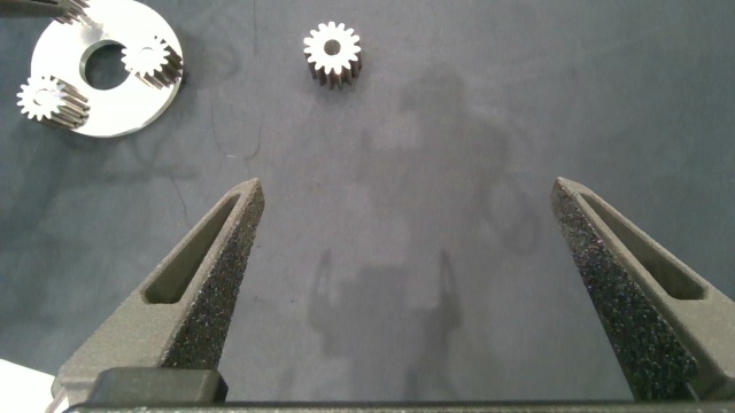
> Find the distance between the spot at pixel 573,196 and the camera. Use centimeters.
11.3 cm.
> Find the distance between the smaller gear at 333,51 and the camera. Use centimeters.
33.8 cm.
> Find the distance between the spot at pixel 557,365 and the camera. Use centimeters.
31.9 cm.
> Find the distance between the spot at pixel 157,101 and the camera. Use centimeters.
33.9 cm.
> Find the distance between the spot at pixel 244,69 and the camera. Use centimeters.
35.4 cm.
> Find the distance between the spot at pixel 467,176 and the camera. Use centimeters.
34.0 cm.
